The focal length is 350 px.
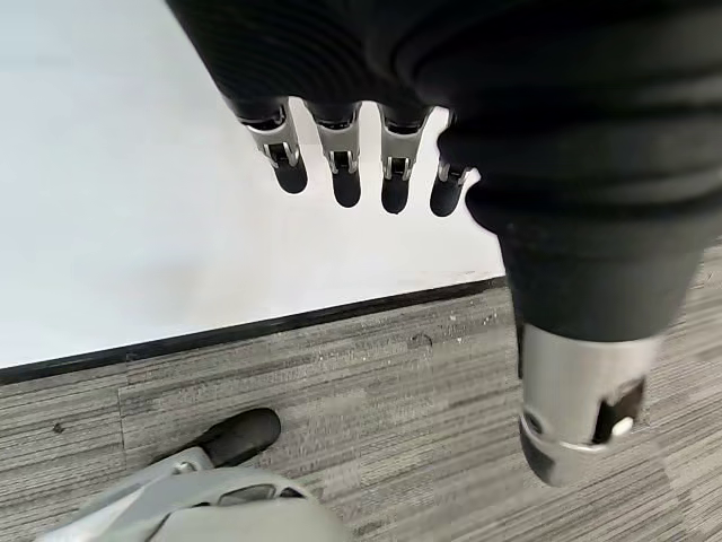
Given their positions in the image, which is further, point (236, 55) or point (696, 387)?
point (696, 387)

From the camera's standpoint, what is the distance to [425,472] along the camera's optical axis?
53.7 centimetres

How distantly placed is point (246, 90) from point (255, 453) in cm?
50.6

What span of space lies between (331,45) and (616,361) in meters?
0.074

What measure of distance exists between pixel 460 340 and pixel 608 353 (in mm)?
562

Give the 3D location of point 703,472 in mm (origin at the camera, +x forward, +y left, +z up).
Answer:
(658, -630, -343)

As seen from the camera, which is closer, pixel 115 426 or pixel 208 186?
pixel 208 186

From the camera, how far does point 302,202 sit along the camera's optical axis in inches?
8.16

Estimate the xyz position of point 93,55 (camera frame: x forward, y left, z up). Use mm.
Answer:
(109, 86, 73)

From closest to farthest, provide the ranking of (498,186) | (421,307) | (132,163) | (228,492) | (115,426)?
(498,186), (132,163), (228,492), (115,426), (421,307)

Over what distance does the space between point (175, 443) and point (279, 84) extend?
532mm

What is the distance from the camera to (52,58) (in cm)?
10.6

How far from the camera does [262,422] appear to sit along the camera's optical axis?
0.489 metres

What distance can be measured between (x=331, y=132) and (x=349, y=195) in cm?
4.1

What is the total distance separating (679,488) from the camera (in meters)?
0.636

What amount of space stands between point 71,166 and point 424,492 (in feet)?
1.842

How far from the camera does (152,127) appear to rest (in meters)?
0.137

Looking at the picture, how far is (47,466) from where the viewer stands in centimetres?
43.9

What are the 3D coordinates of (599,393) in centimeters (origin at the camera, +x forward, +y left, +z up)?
(6.4, -4.2, -1.9)

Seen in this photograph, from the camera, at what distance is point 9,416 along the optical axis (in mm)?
442

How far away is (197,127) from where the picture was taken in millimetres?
142

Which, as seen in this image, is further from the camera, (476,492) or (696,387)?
(696,387)

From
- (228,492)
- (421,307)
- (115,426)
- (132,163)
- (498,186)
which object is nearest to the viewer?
(498,186)
